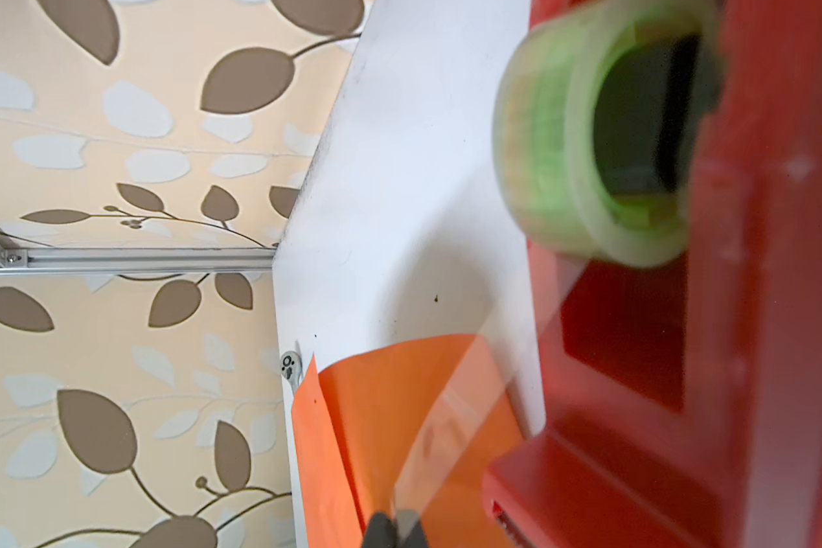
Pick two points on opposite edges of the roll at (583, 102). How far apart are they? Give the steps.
Real span ≈ 3.3 cm
Edges: (500, 84), (698, 129)
Span in the image = √((698 - 500)² + (129 - 84)²) = 203 px
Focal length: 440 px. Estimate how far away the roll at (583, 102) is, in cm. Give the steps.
Depth = focal length × real span / span in the image = 440 × 3.3 / 203 = 7.2 cm
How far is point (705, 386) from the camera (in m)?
0.076
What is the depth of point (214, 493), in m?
0.721
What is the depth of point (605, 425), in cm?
10.2
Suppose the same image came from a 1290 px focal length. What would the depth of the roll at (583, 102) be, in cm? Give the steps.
Depth = focal length × real span / span in the image = 1290 × 3.3 / 203 = 21.0 cm
